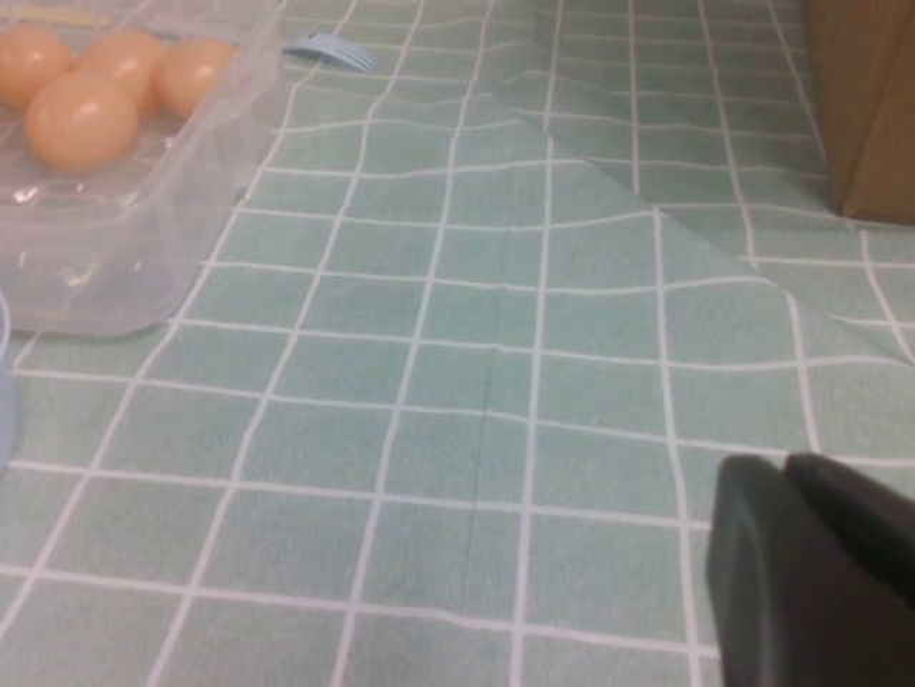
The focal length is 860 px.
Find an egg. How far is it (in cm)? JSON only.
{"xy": [80, 120], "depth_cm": 40.3}
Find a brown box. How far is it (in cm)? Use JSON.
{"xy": [862, 39], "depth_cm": 40.1}
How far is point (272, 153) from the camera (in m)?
0.446
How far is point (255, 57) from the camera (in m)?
0.401
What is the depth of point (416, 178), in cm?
42.6
